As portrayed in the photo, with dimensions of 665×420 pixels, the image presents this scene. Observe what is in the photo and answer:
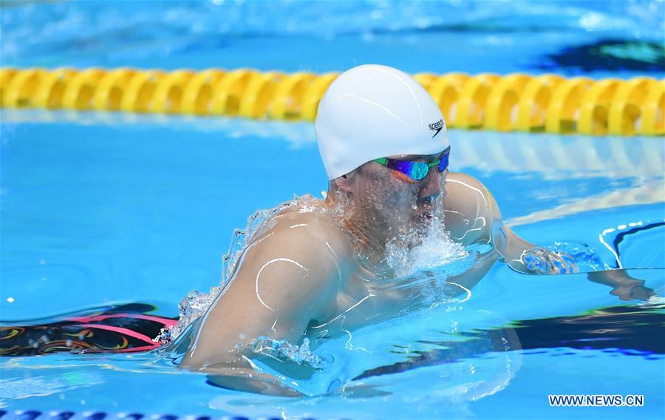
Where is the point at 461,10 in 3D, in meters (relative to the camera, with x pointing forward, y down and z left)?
(18.47, -1.93, -1.25)

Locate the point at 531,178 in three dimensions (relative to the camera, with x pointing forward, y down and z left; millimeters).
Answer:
(9477, -157, -993)

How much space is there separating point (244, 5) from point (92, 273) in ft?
39.9

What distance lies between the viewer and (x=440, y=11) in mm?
18531

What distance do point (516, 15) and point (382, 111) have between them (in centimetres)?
1303

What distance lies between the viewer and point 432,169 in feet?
16.8

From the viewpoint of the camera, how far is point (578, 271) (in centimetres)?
689

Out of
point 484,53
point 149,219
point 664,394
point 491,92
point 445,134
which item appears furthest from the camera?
point 484,53

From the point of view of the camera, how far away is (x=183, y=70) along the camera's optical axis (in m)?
14.3

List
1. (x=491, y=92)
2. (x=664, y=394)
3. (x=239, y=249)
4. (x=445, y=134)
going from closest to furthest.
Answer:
(x=664, y=394) < (x=445, y=134) < (x=239, y=249) < (x=491, y=92)

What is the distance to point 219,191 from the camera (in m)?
9.59

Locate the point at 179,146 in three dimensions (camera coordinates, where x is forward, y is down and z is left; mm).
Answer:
(11359, -377, 912)

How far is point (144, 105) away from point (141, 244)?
4937 millimetres

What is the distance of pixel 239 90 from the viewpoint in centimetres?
1290

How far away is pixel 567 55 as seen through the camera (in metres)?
15.2

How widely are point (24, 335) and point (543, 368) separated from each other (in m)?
2.34

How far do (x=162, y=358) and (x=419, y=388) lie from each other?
3.01ft

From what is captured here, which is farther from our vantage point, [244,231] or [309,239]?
[244,231]

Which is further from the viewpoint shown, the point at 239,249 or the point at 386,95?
the point at 239,249

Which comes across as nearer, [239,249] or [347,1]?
[239,249]

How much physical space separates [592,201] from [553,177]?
963 mm

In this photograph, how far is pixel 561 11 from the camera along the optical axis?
58.2 ft

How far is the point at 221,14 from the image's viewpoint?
19.4 meters
